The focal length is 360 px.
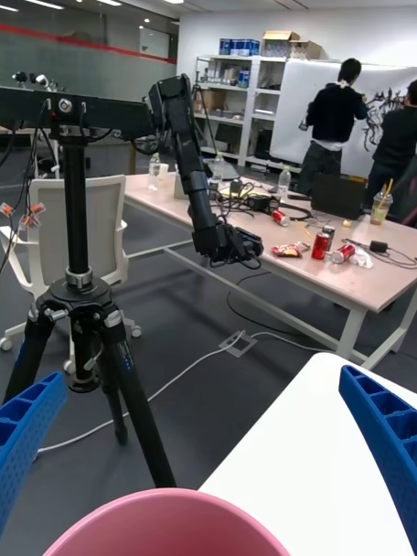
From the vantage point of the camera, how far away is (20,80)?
15.829 feet

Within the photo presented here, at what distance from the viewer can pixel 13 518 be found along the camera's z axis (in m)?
1.160

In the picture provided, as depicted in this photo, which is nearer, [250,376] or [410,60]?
[250,376]

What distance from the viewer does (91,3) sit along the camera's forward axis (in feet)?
20.319

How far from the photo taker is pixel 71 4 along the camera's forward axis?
19.776 feet

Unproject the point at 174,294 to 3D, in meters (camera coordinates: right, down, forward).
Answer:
(-0.244, 0.120, 2.542)

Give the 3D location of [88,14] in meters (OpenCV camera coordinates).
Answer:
(-2.120, -4.652, 6.232)

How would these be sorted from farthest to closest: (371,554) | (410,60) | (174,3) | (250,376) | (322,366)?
(174,3) → (410,60) → (250,376) → (322,366) → (371,554)

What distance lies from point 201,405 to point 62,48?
22.643 feet

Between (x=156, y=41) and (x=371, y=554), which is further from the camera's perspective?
(x=156, y=41)

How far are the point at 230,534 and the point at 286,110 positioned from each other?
253.67 inches

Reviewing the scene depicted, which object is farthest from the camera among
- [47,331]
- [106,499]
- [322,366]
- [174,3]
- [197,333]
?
[174,3]

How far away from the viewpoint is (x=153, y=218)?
13.074ft

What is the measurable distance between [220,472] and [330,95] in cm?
404.9

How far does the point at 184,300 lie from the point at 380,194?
137.4 centimetres

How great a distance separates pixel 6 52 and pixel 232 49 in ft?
12.542

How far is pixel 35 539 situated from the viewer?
3.630 feet

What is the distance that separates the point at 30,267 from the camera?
157.7 cm

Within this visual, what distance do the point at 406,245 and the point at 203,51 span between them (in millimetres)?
7043

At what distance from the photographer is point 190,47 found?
7239mm

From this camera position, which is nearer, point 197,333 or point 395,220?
point 197,333

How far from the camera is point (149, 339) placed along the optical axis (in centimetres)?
207.2

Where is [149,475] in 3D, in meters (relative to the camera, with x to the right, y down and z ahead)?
(-0.219, 0.734, 1.319)
